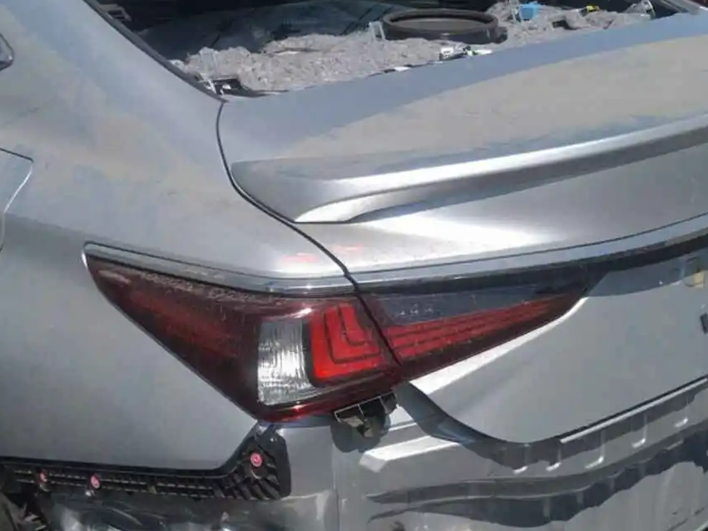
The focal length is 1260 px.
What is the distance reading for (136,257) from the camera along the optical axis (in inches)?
77.2

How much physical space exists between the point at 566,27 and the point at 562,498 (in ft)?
5.40

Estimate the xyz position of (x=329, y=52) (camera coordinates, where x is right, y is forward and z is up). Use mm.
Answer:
(-61, 3064, 521)

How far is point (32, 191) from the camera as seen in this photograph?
7.22 feet

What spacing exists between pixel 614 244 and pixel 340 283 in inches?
18.2

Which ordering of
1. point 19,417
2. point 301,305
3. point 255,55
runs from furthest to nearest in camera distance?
point 255,55, point 19,417, point 301,305

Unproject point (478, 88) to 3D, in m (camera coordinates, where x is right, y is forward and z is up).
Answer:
(0.22, 2.26, 0.32)

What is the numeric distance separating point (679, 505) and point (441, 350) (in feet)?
2.41

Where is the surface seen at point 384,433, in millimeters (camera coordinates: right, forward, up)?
(45, 1854, -246)

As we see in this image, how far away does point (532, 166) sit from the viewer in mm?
1917

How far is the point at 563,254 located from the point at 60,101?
0.96m

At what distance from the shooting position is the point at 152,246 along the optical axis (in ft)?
6.39

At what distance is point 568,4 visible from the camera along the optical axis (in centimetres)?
384

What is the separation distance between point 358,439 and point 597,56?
1049 millimetres

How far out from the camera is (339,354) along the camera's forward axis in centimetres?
181

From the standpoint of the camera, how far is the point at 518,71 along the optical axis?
7.79 ft

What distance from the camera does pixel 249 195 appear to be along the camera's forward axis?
1.91 m

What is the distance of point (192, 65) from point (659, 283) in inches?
53.1

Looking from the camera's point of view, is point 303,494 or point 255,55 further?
point 255,55

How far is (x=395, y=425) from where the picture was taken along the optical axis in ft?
6.11

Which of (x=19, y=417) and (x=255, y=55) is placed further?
(x=255, y=55)

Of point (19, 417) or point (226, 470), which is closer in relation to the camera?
point (226, 470)

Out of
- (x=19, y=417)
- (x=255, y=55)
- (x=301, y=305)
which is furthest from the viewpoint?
(x=255, y=55)
